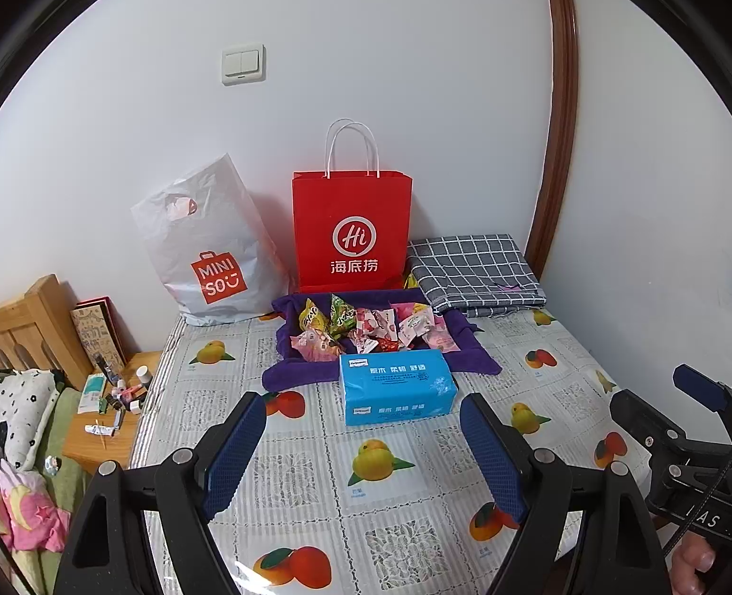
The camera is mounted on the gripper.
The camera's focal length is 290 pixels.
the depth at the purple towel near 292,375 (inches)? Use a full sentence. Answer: The distance from the camera to the purple towel near 292,375 is 16.5 inches.
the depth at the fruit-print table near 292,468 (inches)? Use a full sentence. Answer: The distance from the camera to the fruit-print table near 292,468 is 12.2 inches.
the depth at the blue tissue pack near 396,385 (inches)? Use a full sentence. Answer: The distance from the camera to the blue tissue pack near 396,385 is 14.4 inches.
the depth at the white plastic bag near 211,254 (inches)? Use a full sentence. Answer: The distance from the camera to the white plastic bag near 211,254 is 18.2 inches.
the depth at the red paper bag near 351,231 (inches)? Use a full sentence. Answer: The distance from the camera to the red paper bag near 351,231 is 21.5 inches.
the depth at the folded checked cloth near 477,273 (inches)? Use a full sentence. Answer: The distance from the camera to the folded checked cloth near 477,273 is 26.4 inches.
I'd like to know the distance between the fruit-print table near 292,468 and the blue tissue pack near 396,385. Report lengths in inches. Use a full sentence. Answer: The blue tissue pack near 396,385 lies at a distance from the fruit-print table near 292,468 of about 6.8 inches.
